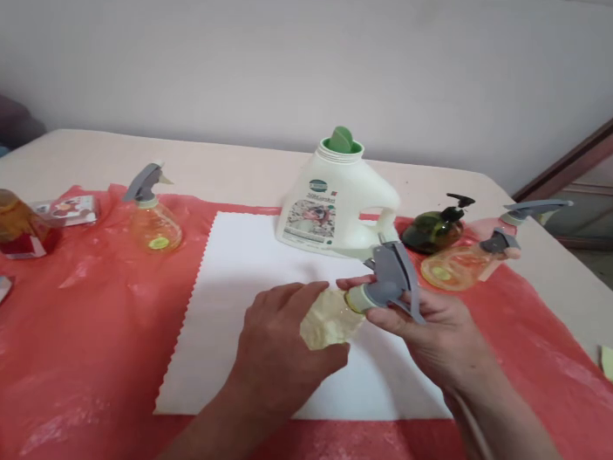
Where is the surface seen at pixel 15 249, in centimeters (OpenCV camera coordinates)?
(-42.4, 3.9, 36.2)

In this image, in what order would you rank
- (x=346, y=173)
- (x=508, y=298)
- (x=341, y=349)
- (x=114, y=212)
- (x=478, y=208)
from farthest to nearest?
1. (x=478, y=208)
2. (x=508, y=298)
3. (x=114, y=212)
4. (x=346, y=173)
5. (x=341, y=349)

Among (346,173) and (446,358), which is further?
(346,173)

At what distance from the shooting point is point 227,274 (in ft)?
1.459

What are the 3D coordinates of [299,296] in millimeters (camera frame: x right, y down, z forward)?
(-8, 78, 264)

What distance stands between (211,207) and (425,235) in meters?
0.426

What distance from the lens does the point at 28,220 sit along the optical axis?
0.341 metres

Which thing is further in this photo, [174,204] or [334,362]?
[174,204]

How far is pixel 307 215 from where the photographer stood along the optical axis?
42.9 cm

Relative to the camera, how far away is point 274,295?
0.895 ft

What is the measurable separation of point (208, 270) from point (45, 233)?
0.857 feet

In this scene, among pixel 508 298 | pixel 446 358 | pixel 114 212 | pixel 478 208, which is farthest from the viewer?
pixel 478 208

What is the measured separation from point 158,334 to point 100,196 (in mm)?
362

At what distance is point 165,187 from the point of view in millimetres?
580

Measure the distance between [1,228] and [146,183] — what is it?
0.207 metres

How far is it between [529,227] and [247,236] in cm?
66.6

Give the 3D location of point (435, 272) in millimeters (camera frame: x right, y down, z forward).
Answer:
(219, 94, 530)

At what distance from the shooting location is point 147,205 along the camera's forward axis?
1.155 ft

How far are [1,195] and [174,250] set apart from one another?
0.248 meters

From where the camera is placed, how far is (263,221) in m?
0.542

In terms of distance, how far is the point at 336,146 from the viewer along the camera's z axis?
0.336 meters

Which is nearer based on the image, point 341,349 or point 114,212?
point 341,349

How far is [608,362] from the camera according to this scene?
1.603 ft
